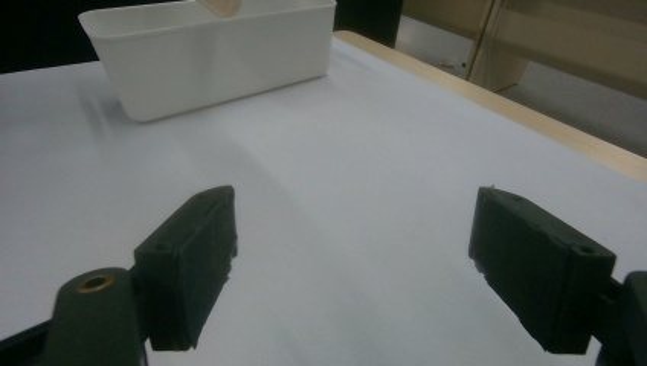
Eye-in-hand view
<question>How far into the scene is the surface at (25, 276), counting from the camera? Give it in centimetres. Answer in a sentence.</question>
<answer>The surface at (25, 276) has a depth from the camera of 21.4 centimeters.</answer>
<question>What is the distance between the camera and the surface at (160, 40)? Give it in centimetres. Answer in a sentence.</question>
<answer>The distance between the lens and the surface at (160, 40) is 31.4 centimeters.</answer>
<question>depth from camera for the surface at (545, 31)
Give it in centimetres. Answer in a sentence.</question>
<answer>The surface at (545, 31) sits 146.8 centimeters from the camera.</answer>
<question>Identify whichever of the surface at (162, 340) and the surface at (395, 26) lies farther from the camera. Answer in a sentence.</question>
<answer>Ranking the surface at (162, 340) and the surface at (395, 26) by depth, the farther comes out as the surface at (395, 26).</answer>
